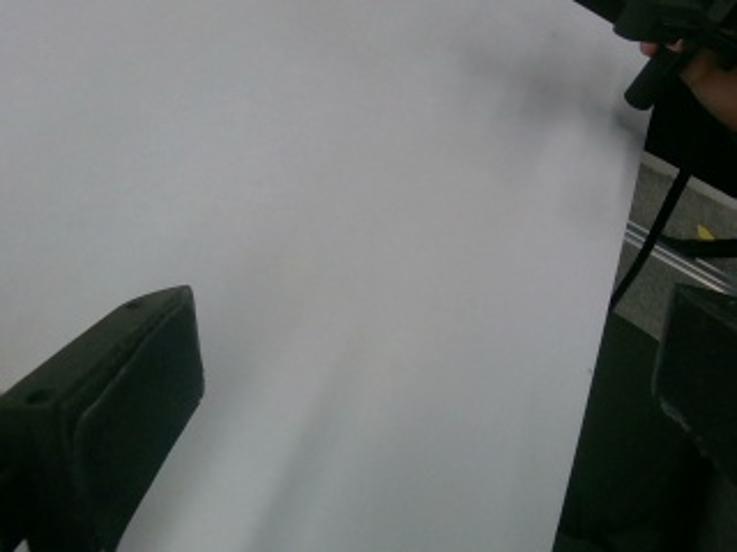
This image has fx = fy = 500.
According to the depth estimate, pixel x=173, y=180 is 268 mm from the camera.
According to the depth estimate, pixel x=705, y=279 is 1318 mm from the camera.
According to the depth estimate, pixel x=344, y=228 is 281 mm from the camera.
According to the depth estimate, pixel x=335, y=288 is 259 mm from the camera.
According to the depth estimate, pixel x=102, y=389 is 65 mm from the camera.
